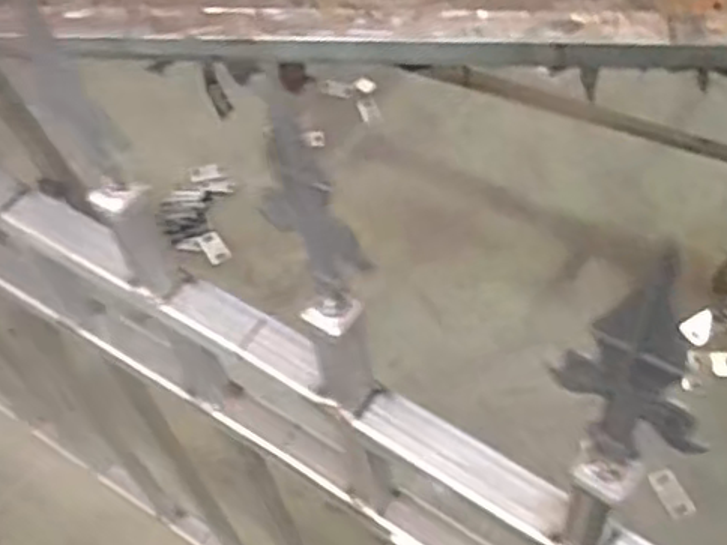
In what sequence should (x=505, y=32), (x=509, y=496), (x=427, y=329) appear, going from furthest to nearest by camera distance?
1. (x=427, y=329)
2. (x=505, y=32)
3. (x=509, y=496)

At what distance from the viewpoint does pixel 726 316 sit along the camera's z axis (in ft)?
5.145

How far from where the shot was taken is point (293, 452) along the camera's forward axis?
0.652 metres

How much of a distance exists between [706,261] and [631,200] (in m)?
0.168

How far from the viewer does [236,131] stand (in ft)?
5.987

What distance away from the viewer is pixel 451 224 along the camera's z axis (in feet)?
5.478

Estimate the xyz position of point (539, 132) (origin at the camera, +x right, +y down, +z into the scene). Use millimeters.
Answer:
(338, -270, 1772)

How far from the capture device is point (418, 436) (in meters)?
0.496

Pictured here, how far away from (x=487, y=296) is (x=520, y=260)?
8.3 centimetres

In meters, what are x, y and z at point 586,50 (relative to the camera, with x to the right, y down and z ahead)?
(0.218, -0.219, 0.901)

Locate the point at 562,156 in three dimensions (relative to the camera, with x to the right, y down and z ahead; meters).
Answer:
(0.365, -0.214, 1.697)

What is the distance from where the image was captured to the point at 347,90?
1.920 meters

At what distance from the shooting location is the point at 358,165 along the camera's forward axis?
179.9 cm

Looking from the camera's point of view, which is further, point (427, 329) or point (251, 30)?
point (427, 329)

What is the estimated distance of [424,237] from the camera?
166.6 cm

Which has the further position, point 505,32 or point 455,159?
point 455,159

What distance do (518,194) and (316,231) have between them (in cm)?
37.6

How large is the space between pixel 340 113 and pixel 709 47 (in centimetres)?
109.0

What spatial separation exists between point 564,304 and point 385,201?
1.327ft

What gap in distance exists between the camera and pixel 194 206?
5.789 feet

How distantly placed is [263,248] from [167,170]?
299 millimetres

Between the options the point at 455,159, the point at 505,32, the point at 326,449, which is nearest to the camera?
the point at 326,449

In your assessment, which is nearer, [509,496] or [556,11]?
[509,496]
